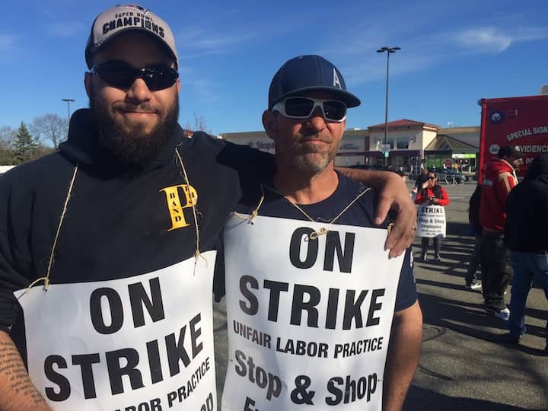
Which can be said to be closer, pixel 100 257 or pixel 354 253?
pixel 100 257

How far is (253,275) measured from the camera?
1.71m

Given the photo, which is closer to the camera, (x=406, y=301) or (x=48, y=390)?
(x=48, y=390)

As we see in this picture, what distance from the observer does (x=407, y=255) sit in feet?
6.00

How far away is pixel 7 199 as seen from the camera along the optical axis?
55.9 inches

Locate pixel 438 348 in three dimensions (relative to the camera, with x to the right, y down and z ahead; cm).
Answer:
(173, 150, 419)

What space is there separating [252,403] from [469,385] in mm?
2646

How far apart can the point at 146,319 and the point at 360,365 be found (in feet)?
2.99

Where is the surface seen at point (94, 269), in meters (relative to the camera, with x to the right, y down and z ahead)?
(-0.64, 0.23, 1.43)

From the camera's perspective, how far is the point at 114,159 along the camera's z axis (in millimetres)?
1555

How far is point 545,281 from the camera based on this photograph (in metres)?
4.26

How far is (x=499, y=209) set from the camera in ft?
17.0

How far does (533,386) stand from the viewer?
3502mm

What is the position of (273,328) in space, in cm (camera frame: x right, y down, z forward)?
(0, 52, 168)

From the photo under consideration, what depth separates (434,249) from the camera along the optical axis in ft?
27.1

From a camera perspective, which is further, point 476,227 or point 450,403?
point 476,227

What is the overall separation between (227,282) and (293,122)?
76cm

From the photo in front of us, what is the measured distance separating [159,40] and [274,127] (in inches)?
23.4

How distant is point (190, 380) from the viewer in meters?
1.59

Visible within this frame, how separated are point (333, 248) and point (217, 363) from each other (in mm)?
2379

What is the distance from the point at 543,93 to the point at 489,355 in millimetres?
6082

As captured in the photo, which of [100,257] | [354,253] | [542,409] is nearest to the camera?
[100,257]

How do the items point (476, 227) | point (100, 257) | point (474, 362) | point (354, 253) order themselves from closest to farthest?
point (100, 257)
point (354, 253)
point (474, 362)
point (476, 227)
